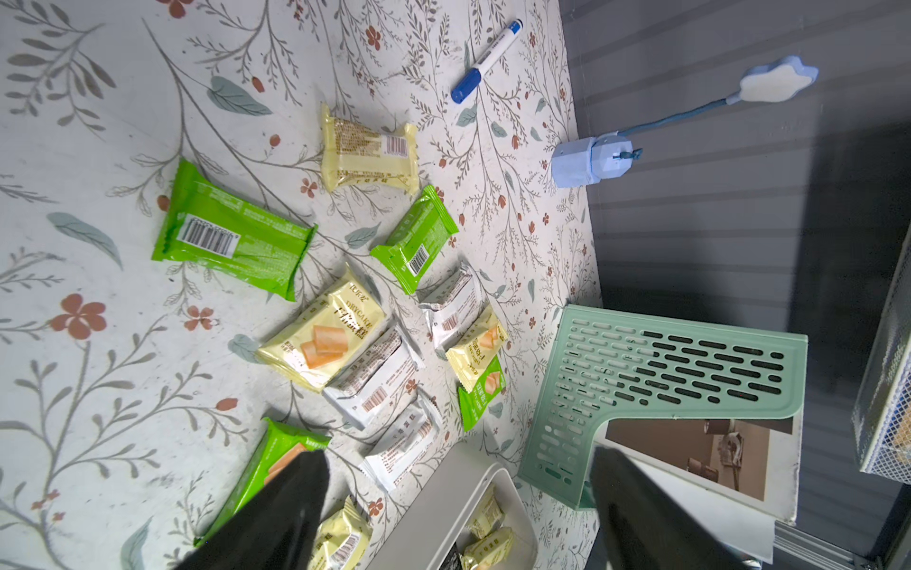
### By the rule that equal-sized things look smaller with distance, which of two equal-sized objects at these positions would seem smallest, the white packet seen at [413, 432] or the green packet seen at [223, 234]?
The white packet

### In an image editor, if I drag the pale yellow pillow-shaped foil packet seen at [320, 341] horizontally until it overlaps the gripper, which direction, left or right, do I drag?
Right

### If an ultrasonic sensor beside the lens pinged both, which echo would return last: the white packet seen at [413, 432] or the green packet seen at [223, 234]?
The white packet

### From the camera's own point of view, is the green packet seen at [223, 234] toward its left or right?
Left

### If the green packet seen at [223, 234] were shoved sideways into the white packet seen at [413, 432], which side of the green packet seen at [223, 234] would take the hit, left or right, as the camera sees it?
Right

